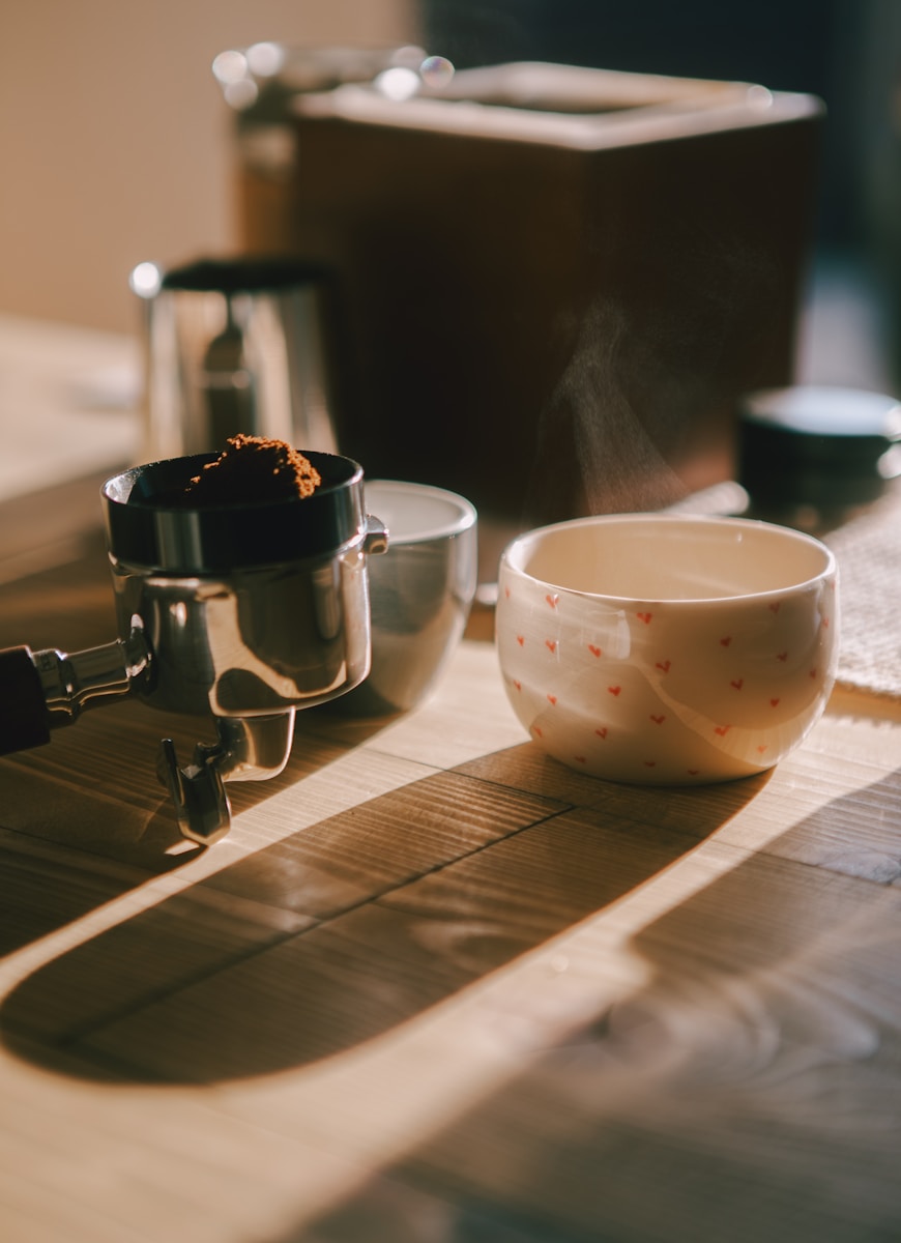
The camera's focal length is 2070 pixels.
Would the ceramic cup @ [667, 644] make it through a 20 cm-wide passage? Yep.
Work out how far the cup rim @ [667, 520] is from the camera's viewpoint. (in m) 0.598
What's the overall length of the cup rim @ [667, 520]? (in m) 0.093
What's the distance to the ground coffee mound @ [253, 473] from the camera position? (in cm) 51.1
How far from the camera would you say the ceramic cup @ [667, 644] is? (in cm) 52.5
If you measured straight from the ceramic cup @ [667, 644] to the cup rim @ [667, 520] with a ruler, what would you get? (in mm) 81
